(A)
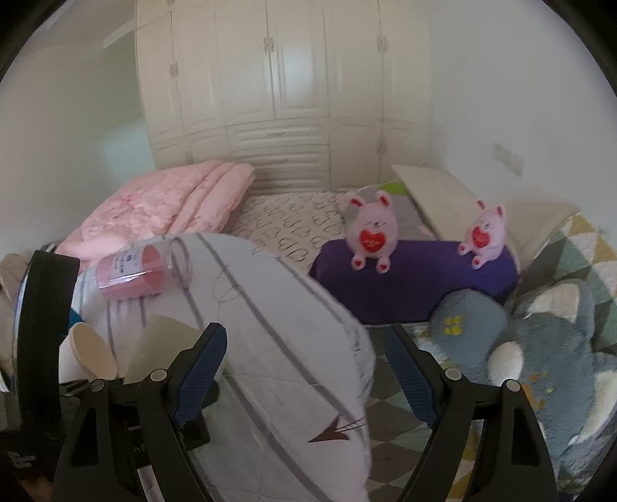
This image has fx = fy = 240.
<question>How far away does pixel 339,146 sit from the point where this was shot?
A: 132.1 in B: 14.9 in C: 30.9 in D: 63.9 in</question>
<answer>D</answer>
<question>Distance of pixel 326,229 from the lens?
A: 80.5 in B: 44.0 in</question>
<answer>B</answer>
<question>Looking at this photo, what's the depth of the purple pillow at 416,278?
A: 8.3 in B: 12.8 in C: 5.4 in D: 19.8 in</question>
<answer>D</answer>
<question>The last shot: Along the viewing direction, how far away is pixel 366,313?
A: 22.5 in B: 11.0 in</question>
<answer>A</answer>
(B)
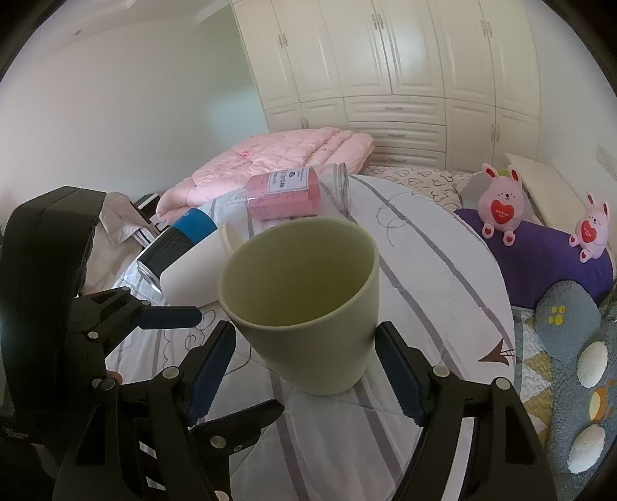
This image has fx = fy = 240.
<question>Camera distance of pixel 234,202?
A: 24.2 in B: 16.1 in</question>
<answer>B</answer>
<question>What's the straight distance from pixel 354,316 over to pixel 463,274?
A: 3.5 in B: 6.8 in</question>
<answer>B</answer>
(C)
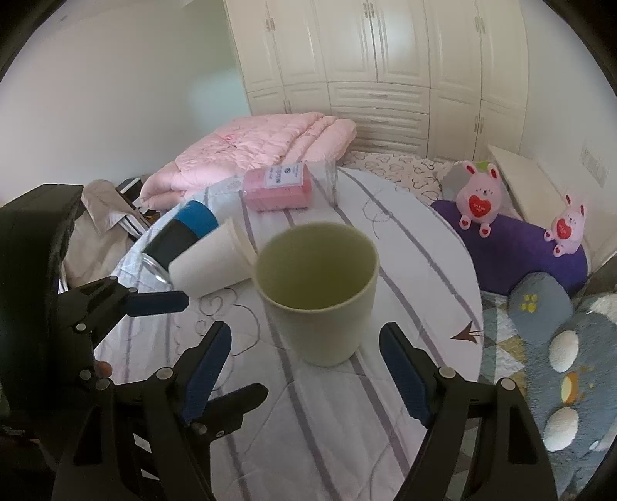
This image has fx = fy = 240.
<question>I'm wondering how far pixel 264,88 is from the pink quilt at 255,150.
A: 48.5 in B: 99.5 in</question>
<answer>A</answer>
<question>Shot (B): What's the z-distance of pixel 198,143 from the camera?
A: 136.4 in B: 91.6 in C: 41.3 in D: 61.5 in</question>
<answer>B</answer>
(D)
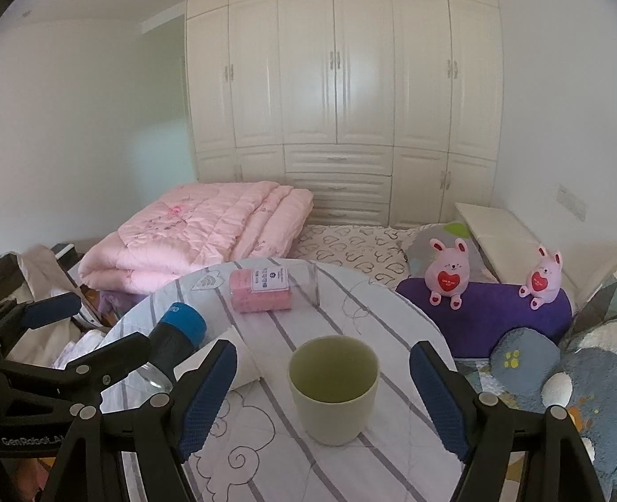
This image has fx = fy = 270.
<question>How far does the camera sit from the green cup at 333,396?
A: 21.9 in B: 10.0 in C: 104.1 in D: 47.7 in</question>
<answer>B</answer>
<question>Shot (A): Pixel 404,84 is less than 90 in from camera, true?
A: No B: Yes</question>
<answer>B</answer>
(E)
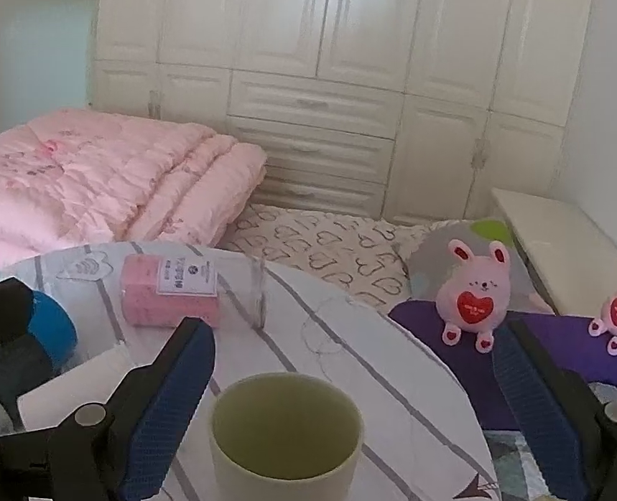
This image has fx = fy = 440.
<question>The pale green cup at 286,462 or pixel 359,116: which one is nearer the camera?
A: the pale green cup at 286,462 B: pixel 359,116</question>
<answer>A</answer>
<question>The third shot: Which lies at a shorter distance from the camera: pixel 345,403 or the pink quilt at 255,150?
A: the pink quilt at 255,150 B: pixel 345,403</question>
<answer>B</answer>
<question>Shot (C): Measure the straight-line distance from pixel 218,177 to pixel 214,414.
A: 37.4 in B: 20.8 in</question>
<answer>A</answer>
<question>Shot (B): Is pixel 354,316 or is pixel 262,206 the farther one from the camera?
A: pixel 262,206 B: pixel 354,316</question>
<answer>A</answer>
